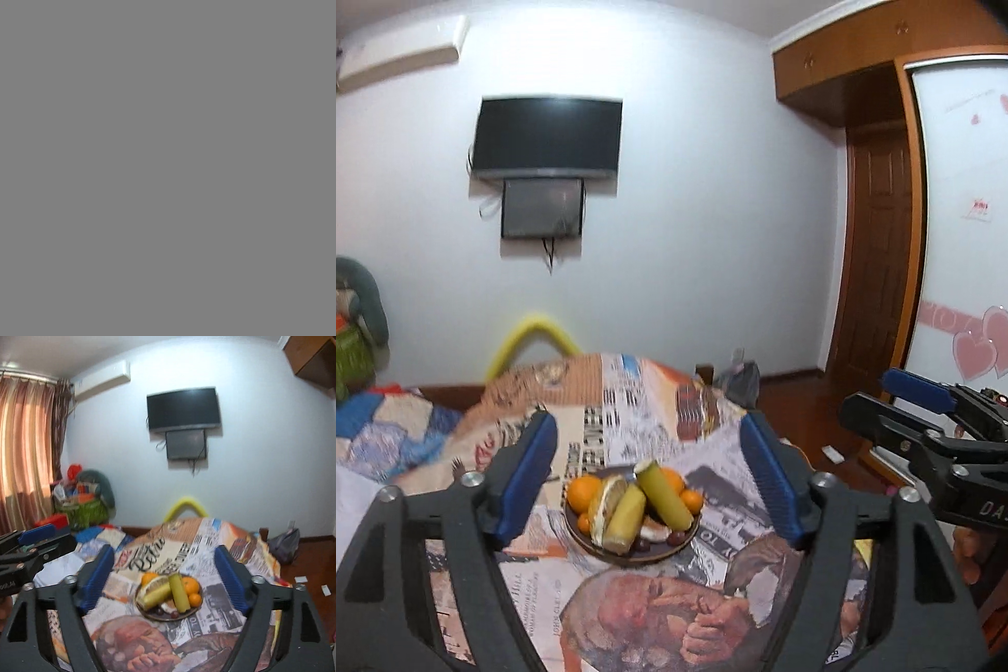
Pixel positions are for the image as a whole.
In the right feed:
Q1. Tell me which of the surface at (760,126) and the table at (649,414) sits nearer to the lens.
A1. table at (649,414)

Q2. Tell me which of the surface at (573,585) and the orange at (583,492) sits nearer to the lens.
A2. surface at (573,585)

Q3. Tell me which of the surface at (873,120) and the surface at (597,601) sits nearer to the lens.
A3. surface at (597,601)

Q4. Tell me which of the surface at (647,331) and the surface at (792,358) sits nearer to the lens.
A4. surface at (647,331)

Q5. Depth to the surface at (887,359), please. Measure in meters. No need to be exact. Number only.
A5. 1.8

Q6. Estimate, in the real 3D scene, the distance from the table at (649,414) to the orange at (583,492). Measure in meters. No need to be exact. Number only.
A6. 0.3

